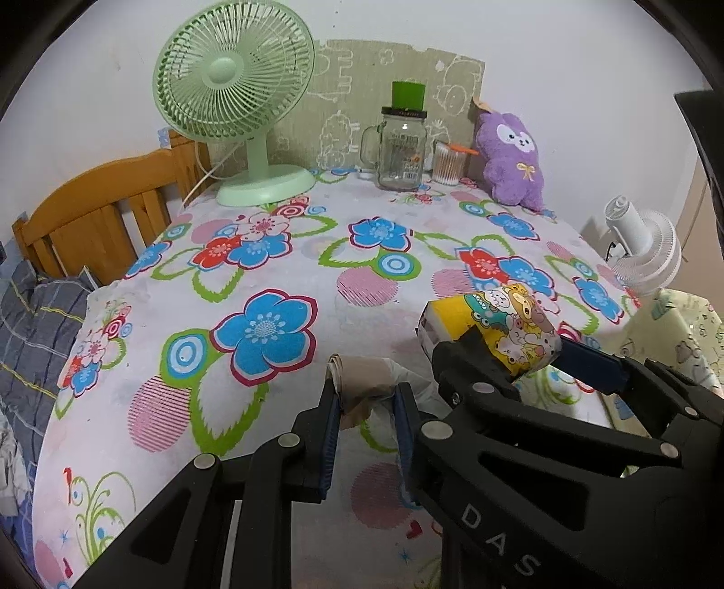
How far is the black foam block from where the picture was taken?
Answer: no black foam block in view
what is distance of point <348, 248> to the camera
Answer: approximately 28.6 cm
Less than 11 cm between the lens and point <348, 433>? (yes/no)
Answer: no
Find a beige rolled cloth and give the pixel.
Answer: <362, 376>
